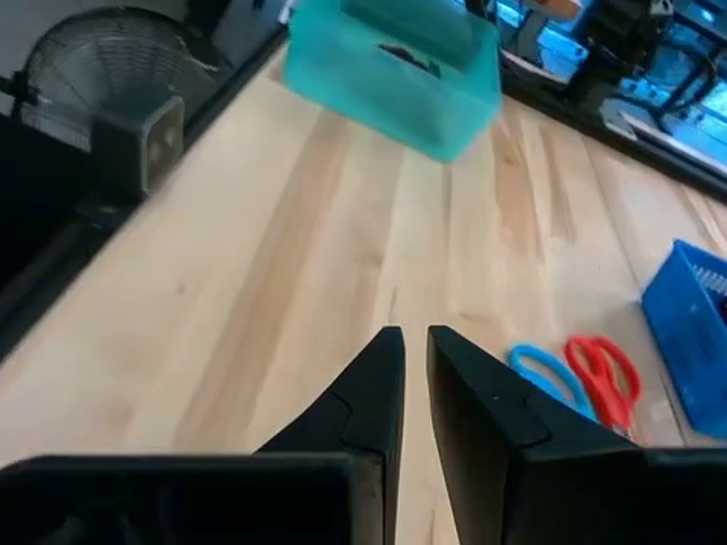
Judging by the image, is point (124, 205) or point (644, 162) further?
point (644, 162)

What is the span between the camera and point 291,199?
32.7 centimetres

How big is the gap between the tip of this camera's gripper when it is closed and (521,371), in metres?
0.208

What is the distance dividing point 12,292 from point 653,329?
416mm

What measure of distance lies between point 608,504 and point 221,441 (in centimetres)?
18.7

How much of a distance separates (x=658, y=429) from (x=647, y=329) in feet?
0.325

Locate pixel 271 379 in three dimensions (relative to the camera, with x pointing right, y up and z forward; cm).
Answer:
(-4.3, -5.0, 23.4)

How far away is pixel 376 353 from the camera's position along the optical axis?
0.093 m

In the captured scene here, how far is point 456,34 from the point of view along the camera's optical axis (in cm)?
57.0

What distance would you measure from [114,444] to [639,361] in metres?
0.338

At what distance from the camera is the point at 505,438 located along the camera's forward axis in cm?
6.6

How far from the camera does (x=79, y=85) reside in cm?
102.0

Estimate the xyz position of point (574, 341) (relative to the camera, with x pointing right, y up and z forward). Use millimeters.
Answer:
(144, -47, 332)

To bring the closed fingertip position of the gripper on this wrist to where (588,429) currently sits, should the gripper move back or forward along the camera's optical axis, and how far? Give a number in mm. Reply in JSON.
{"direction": "back", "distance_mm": 44}

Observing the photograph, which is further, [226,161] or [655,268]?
[655,268]

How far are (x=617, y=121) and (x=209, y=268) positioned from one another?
2.012ft

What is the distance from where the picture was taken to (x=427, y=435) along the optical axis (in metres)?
0.245

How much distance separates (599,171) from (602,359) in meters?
0.332

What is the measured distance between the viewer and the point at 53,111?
105.9cm

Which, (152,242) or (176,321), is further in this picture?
(152,242)

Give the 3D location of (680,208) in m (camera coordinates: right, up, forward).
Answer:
(0.395, 0.080, 0.601)

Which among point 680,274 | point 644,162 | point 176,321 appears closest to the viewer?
point 176,321

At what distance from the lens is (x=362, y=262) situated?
0.313 meters

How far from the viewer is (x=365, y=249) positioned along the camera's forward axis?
32.2cm

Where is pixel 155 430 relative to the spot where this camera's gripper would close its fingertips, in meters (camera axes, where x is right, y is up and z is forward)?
(-0.097, -0.045, 0.091)

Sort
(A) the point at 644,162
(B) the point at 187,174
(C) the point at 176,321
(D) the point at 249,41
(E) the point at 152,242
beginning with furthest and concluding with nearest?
1. (A) the point at 644,162
2. (D) the point at 249,41
3. (B) the point at 187,174
4. (E) the point at 152,242
5. (C) the point at 176,321

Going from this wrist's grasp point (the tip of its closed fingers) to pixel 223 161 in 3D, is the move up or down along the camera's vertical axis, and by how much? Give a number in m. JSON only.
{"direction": "up", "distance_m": 0.091}
